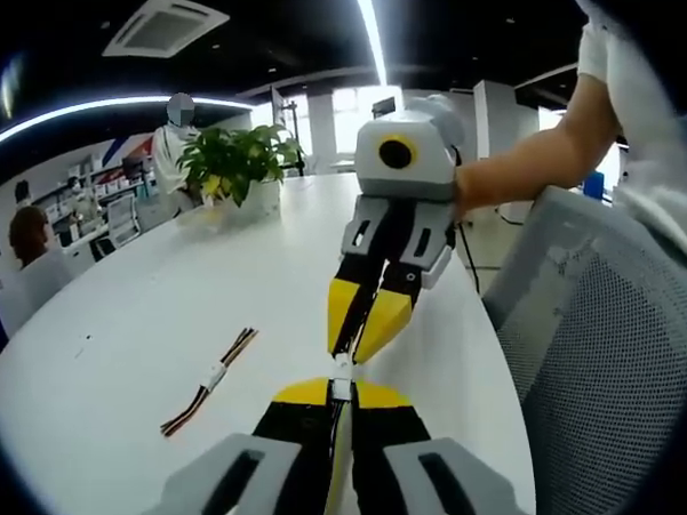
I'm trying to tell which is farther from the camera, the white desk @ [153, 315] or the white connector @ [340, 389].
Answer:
The white desk, by depth.
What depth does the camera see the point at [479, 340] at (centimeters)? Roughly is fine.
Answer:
21cm.
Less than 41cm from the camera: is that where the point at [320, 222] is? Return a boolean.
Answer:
False
